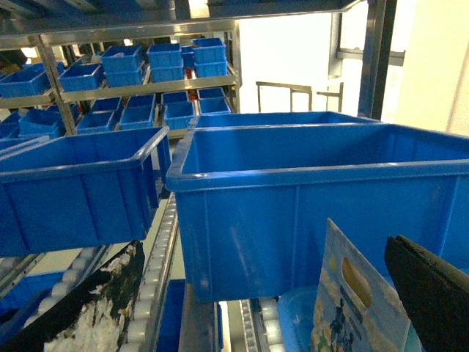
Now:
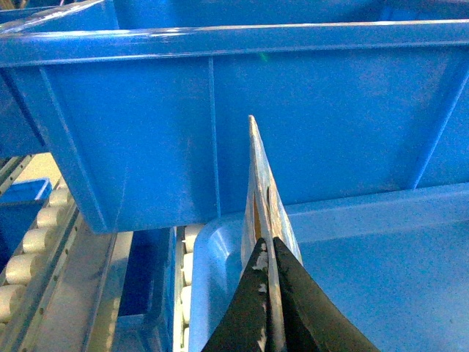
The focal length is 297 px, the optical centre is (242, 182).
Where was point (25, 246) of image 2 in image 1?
[134, 314]
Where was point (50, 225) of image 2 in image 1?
[151, 299]
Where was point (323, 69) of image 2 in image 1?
[363, 189]
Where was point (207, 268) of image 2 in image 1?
[290, 325]
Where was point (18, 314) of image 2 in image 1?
out of view
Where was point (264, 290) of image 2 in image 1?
on the gripper
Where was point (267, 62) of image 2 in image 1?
[331, 186]
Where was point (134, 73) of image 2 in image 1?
[253, 194]
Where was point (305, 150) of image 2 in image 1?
[354, 240]
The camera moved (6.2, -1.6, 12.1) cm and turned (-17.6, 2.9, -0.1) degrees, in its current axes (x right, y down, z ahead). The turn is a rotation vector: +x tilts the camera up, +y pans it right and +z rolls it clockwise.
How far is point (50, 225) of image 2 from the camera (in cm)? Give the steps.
In image 1: (151, 299)
Lens distortion: small
Without the rotation = (151, 299) rotated by (17.6, -2.9, 0.1) degrees = (141, 203)
Parallax in x = 141 - 50 = 91 px
Pixels from centre = 141 - 242 = -101 px
Depth = (focal length · move right - pixels from centre · move ahead) / parallax = (297 · 6.2 - (-101) · 12.1) / 91 = (1841.4 - (-1222.1)) / 91 = 3063.5 / 91 = 33.7 cm
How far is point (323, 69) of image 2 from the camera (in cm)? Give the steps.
In image 1: (363, 189)
Lens distortion: small
Without the rotation = (363, 189) rotated by (17.6, -2.9, 0.1) degrees = (350, 96)
Parallax in x = 350 - 323 = 27 px
Pixels from centre = 350 - 242 = 108 px
Depth = (focal length · move right - pixels from centre · move ahead) / parallax = (297 · 6.2 - 108 · 12.1) / 27 = (1841.4 - 1306.8) / 27 = 534.6 / 27 = 19.8 cm
